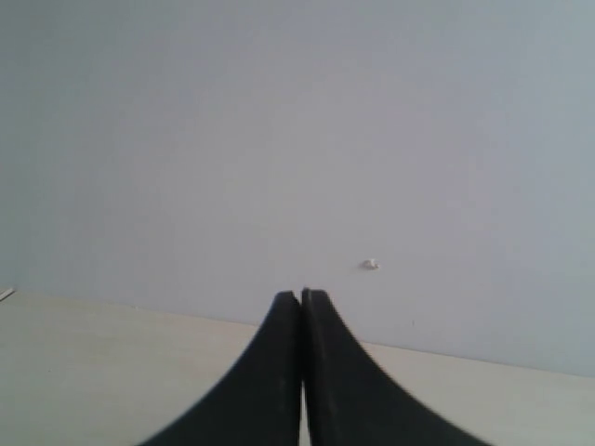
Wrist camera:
Query: What depth does the camera see pixel (48, 84) at?
Result: 59.5 cm
Query: farther from camera: pixel (183, 260) or pixel (191, 373)?
Result: pixel (183, 260)
Query: What is the depth value of pixel (322, 231)?
Result: 64.1 cm
Query: Less than 30 cm between the lens and pixel (254, 138)?
Result: nope
